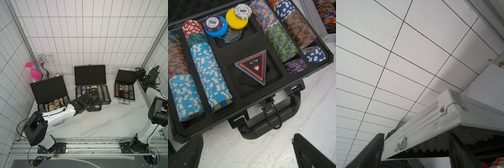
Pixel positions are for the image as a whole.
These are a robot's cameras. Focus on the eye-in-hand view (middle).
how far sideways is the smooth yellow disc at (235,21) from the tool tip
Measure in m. Maybe 0.018 m left.
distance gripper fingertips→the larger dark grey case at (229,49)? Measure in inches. About 6.0 in from the larger dark grey case at (229,49).
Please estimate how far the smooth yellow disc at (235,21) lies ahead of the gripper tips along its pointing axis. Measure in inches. It's 6.8 in.
